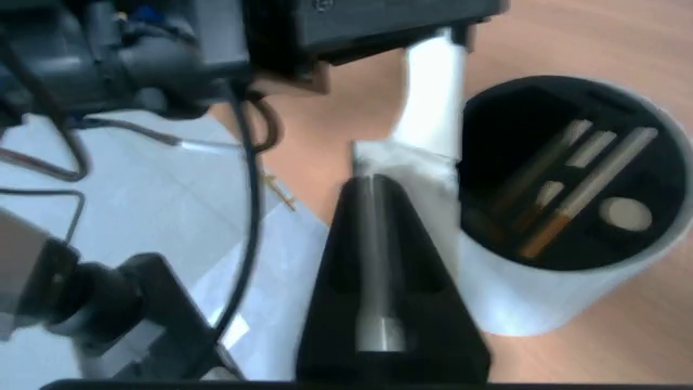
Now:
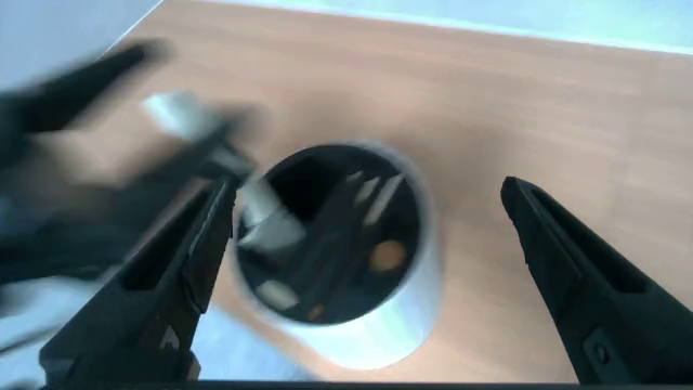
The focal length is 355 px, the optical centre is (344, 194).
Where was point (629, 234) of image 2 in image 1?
out of view
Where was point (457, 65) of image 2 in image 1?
[661, 31]
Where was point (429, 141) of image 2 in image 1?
hidden
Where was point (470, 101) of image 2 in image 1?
[671, 76]
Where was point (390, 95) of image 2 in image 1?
[563, 54]
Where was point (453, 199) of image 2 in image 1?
hidden
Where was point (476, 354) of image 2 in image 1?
[626, 357]
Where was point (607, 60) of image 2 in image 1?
out of view
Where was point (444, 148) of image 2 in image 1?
hidden
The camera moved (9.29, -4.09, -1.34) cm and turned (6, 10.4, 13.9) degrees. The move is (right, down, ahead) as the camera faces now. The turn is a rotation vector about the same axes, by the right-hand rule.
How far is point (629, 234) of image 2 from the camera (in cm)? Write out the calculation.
Same point in image 1: out of view, so can't triangulate
Depth ≈ 38.8 cm
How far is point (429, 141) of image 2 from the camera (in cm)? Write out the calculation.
Same point in image 1: hidden, so can't triangulate
Depth ≈ 52.3 cm
